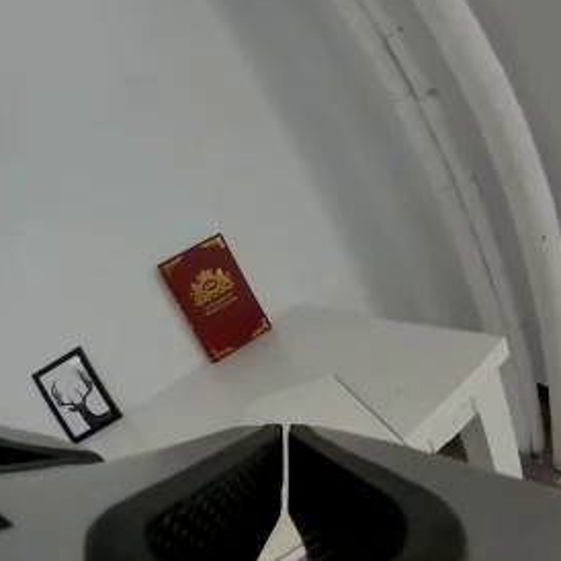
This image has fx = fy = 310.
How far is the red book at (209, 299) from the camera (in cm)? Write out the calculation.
Physical size: about 17.5 cm
Endpoints: (183, 315), (245, 280)
Size in pixels = sqrt((245 - 183)^2 + (315 - 280)^2) = 71 px
Depth = focal length * physical size / size in pixels = 310 * 17.5 / 71 = 76.4 cm
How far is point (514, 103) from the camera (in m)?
0.450
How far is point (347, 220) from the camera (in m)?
0.920
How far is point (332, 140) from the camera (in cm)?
90.8
